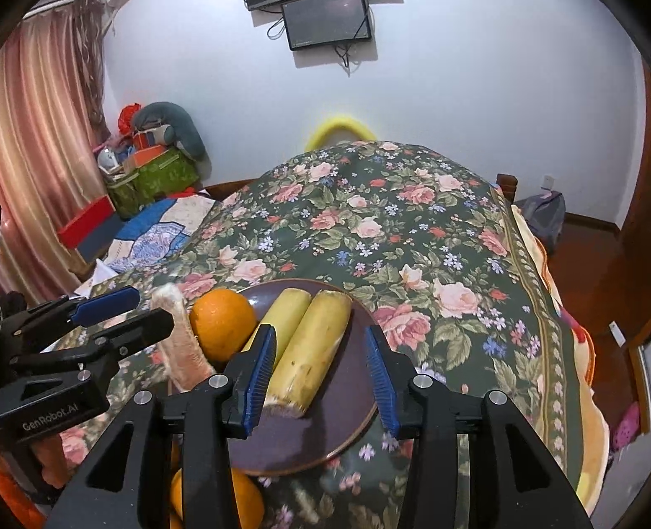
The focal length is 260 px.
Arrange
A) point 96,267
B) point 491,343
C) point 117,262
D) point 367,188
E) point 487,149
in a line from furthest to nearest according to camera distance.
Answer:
point 487,149
point 117,262
point 96,267
point 367,188
point 491,343

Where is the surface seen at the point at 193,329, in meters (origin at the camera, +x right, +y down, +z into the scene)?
(-0.109, 0.053, 0.190)

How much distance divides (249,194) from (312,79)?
0.933 m

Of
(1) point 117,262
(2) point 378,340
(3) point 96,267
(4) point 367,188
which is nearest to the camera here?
(2) point 378,340

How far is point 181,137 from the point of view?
1.275 metres

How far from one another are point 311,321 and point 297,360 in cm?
3.6

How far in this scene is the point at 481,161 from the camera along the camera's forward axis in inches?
45.54

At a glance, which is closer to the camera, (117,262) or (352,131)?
(117,262)

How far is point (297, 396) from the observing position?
16.1 cm

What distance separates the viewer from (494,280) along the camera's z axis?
262mm

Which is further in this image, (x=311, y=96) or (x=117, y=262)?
(x=311, y=96)

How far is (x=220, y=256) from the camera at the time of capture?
0.362 m

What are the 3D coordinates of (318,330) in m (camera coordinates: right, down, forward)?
(-0.005, 0.050, 0.195)

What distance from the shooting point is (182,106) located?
4.084 feet

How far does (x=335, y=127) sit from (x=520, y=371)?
1.334m

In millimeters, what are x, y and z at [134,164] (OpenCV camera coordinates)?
(-1083, -580, 1106)

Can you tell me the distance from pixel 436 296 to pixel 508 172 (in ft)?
4.592

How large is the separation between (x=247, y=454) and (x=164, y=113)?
5.635 ft

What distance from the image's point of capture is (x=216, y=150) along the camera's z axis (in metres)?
1.440

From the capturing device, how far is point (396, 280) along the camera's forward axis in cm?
27.6

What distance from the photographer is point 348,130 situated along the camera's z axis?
1219 millimetres

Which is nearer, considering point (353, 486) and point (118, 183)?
point (353, 486)

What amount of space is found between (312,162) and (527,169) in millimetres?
1361
